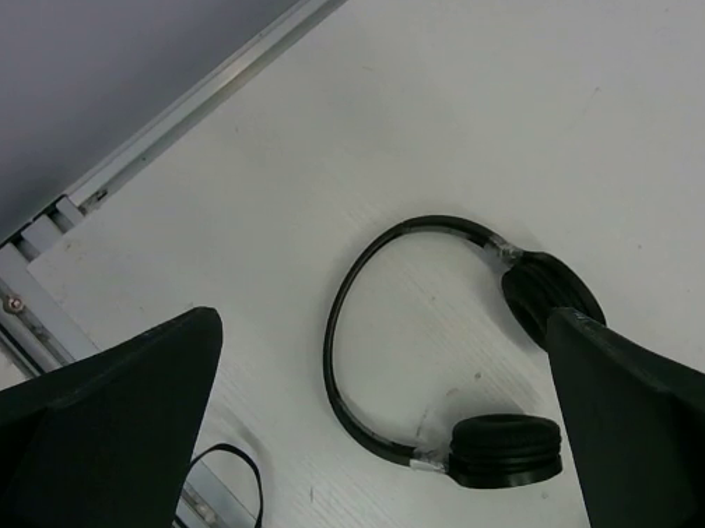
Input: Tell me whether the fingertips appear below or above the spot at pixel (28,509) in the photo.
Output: above
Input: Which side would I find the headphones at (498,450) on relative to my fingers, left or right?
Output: right
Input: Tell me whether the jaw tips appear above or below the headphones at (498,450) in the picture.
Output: above
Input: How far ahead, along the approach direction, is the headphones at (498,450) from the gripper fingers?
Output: 3.1 cm
